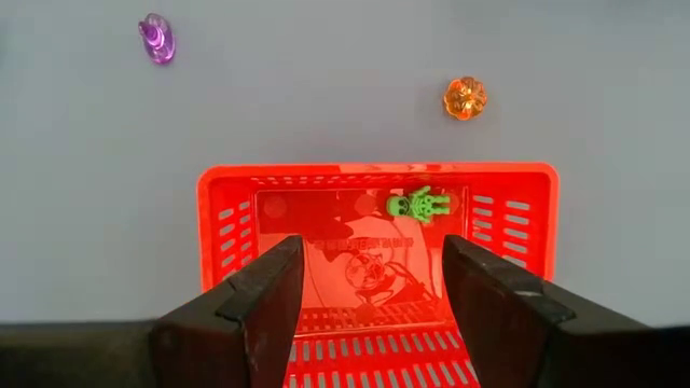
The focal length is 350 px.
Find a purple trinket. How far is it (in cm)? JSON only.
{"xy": [154, 27], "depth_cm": 17.5}
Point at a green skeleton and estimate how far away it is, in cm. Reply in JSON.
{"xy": [417, 208], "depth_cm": 19.2}
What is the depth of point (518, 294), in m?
0.070
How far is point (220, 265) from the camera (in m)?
0.146
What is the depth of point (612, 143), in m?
0.221
